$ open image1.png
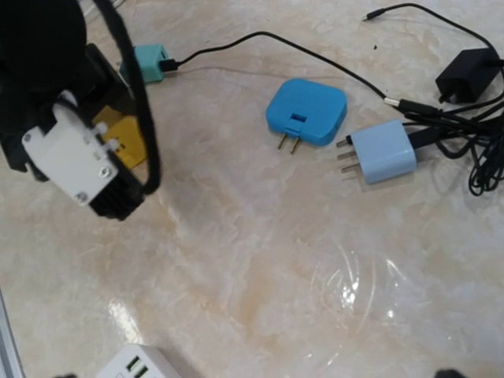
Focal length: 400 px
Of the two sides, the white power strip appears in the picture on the left.
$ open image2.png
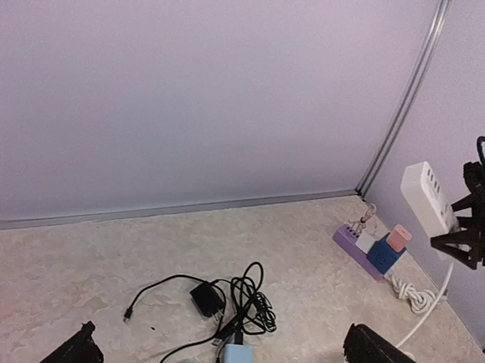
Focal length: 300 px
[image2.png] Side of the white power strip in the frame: right.
